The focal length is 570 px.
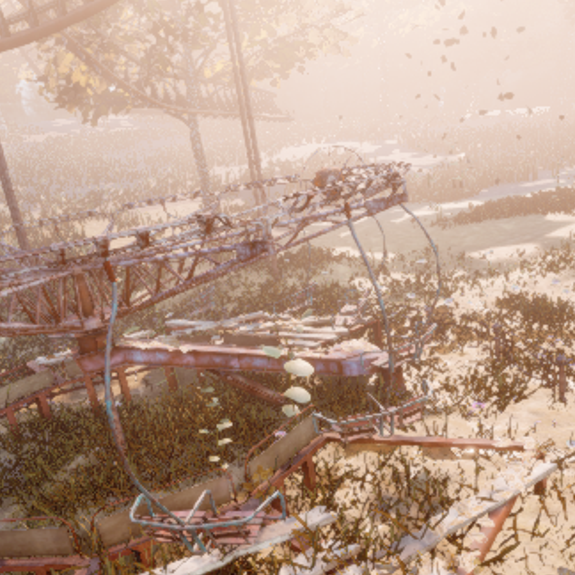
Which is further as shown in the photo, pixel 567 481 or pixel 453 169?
pixel 453 169

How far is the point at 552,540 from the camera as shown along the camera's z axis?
6.04 meters

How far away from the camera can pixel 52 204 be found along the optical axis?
38479 millimetres

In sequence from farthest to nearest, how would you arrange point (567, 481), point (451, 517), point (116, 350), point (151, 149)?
point (151, 149) > point (116, 350) > point (567, 481) > point (451, 517)

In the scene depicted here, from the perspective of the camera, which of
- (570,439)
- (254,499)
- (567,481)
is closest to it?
(254,499)

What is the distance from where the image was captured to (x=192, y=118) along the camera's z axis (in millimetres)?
30254

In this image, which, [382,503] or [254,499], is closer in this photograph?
[254,499]

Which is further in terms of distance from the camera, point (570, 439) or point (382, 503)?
point (570, 439)

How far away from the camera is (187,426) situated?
9.70m

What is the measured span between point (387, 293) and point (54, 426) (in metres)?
9.30

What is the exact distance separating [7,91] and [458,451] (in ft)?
218

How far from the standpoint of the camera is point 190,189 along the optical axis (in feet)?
127

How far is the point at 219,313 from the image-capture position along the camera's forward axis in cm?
1601

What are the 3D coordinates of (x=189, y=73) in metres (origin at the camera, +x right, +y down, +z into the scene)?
(-5.19, -10.91, 30.10)

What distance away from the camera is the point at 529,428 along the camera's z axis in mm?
8459

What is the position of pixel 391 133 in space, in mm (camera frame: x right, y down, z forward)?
(9671, -14331, 56258)

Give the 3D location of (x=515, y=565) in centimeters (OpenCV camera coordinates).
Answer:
(233, 287, 577)

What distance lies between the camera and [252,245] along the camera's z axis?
15.6 ft

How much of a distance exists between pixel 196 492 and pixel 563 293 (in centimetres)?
1210

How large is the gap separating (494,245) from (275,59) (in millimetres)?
15108

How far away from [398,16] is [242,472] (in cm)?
6525

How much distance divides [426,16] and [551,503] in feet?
212

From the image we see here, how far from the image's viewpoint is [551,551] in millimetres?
5903
